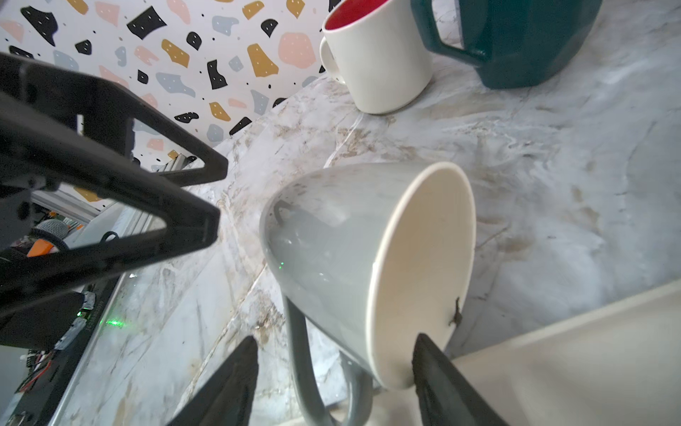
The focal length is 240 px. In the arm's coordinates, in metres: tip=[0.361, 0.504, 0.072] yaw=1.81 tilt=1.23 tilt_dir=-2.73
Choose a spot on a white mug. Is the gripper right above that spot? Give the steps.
White mug: at (374, 55)
Where the gripper would land: (373, 370)
Error right in the image ≈ 0.043 m
Error up in the image ≈ 0.190 m
Image right, in the arm's axes = (cos(yaw), sin(yaw)) = (cos(1.81), sin(1.81)) = (-0.237, 0.972)
Image up, in the arm's axes = (-sin(yaw), cos(yaw)) = (-0.972, -0.237)
Move = error right · image right + error up · image up = 0.043 · (-0.237, 0.972) + 0.190 · (-0.972, -0.237) = (-0.195, -0.003) m
Target = tip + move = (0.361, 0.504) + (-0.195, -0.003) = (0.166, 0.501) m
Distance to move = √((-0.195)² + (-0.003)²) = 0.195 m
Lined up (within 0.02 m)? 0.195 ≥ 0.02, so no
